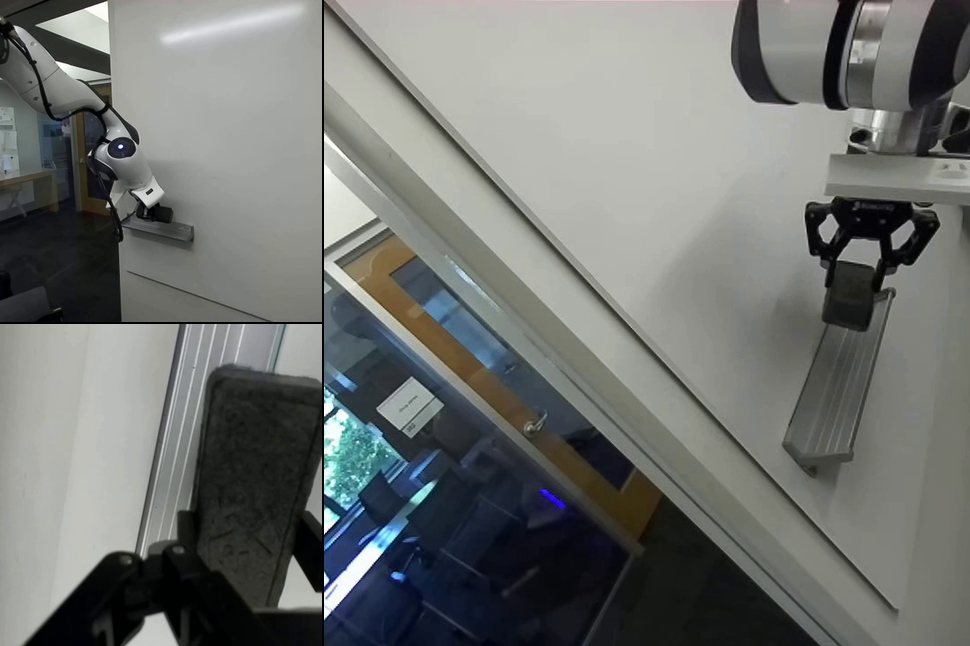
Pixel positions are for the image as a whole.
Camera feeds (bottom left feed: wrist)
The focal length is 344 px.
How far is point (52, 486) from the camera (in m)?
0.516
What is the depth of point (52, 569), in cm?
53.3
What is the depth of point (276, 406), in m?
0.145
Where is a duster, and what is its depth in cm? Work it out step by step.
Pixel: (257, 451)
Edges: (195, 479), (308, 496)
Apparent size = sqrt((308 - 195)**2 + (496 - 479)**2) = 114 px
True size ~ 5.2 cm
Depth = focal length * true size / apparent size = 344 * 5.2 / 114 = 15.7 cm
